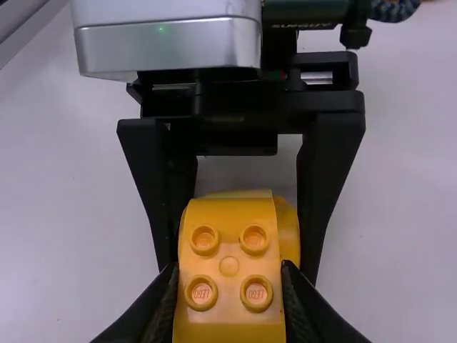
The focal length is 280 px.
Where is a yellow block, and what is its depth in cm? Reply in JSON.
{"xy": [229, 311], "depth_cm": 8.4}
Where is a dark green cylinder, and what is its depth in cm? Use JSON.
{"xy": [308, 12], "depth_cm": 7.8}
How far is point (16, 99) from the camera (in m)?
0.249
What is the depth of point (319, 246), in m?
0.116
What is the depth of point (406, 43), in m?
0.273
